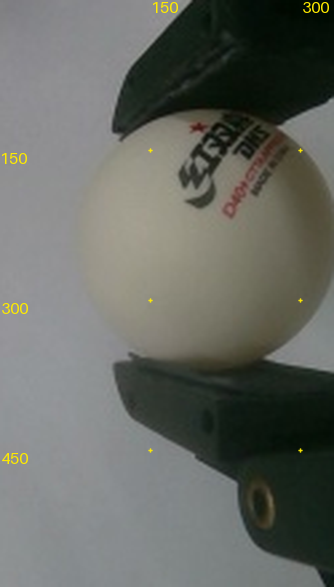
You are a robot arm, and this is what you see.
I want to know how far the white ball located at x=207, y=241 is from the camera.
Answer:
0.068 m
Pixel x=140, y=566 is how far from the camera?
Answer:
0.194 m
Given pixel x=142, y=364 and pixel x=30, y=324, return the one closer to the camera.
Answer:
Pixel x=142, y=364
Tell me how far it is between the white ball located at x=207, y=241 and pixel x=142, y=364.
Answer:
0.023 m
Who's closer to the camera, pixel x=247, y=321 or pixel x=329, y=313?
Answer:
Pixel x=247, y=321
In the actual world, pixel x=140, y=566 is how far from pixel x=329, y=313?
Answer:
0.106 m
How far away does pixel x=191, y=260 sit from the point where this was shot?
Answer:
0.069 m
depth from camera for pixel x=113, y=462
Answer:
0.211 m
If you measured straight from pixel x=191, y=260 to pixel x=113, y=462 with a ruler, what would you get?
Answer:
0.158 m
